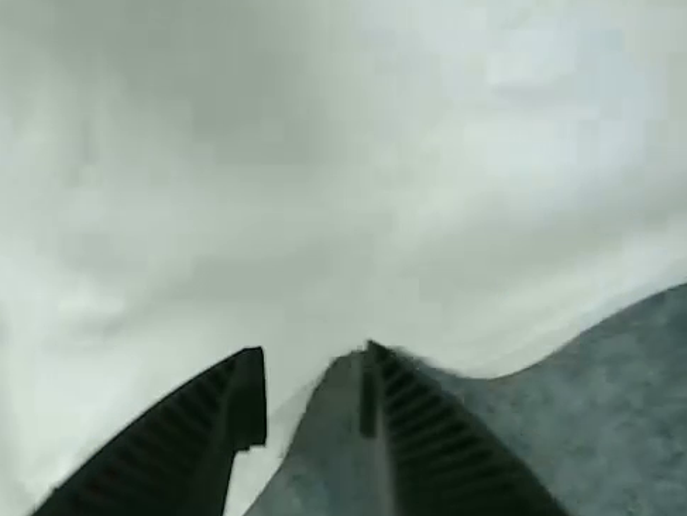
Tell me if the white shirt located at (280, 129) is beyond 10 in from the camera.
No
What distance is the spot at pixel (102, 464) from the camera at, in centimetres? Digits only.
9.3
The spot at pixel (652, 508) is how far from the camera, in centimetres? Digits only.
21.6
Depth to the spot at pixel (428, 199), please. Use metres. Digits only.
0.188
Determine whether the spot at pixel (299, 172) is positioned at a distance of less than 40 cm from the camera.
Yes
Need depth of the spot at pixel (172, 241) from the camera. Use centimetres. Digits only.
18.9
